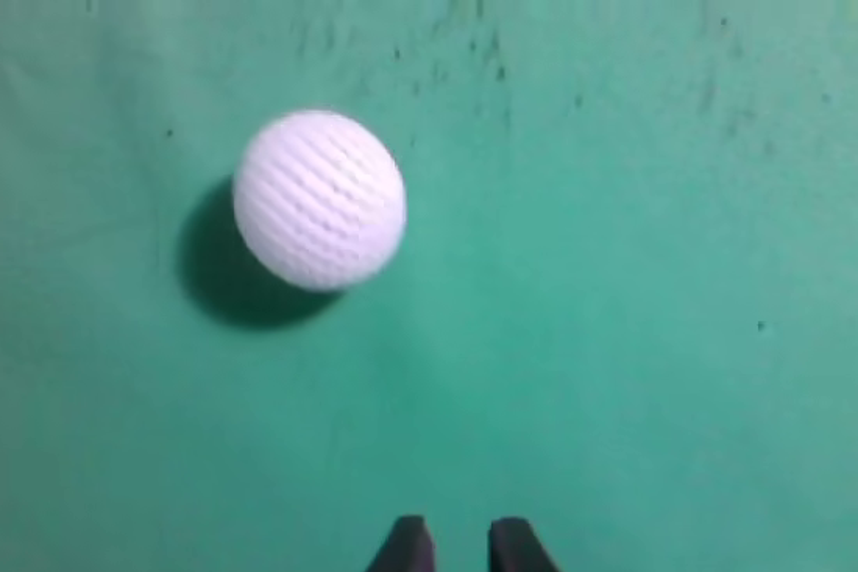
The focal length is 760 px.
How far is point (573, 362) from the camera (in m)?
0.215
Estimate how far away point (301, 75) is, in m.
0.203
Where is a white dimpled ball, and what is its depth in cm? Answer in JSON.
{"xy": [319, 186], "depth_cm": 16.2}
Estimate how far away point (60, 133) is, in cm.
19.8
